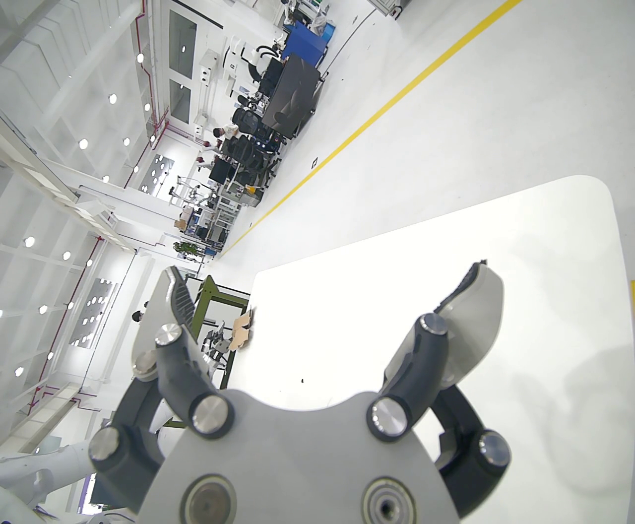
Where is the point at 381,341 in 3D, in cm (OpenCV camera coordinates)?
(10.4, 13.1, 34.1)

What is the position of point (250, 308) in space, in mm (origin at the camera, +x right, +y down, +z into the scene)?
(-237, 226, 933)

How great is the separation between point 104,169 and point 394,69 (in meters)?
6.68

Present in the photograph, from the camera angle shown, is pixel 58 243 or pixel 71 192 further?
pixel 58 243

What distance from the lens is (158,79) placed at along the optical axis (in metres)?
5.71

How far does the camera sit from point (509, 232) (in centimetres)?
23.3

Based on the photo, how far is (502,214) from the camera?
0.24 m

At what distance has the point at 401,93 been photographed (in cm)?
161.1

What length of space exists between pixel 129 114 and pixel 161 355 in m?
7.94

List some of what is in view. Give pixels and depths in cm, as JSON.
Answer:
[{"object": "distant carton", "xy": [244, 328], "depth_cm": 87.3}, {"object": "table", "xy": [397, 273], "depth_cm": 35.6}]

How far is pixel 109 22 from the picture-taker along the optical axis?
3924mm

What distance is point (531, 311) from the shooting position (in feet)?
0.65

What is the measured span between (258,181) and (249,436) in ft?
12.82

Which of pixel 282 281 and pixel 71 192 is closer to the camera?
pixel 282 281

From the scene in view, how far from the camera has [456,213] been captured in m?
0.30

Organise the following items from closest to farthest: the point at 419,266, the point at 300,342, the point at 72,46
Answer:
the point at 419,266 → the point at 300,342 → the point at 72,46

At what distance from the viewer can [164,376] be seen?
2.60 inches

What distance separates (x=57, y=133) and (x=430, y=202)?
6.27 m
